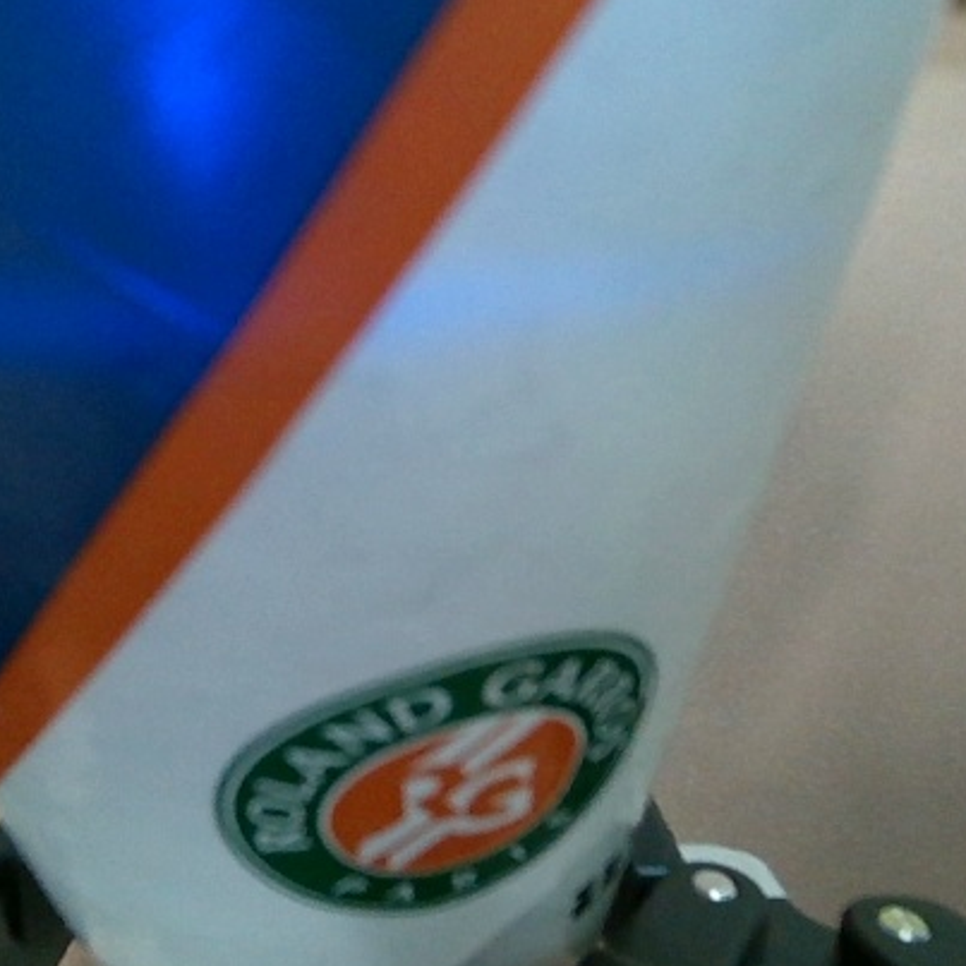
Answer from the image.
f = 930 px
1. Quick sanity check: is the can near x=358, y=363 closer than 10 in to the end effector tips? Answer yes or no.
Yes.
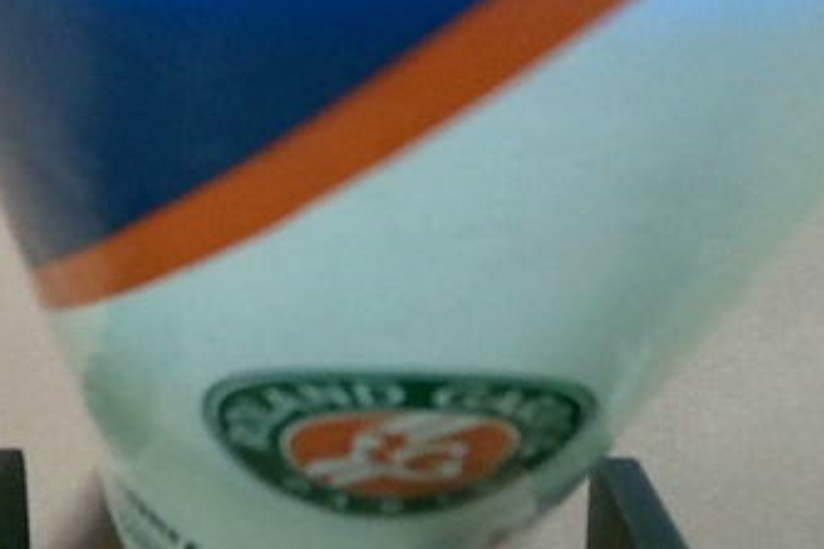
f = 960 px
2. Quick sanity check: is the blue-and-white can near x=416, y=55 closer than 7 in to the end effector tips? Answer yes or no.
Yes.
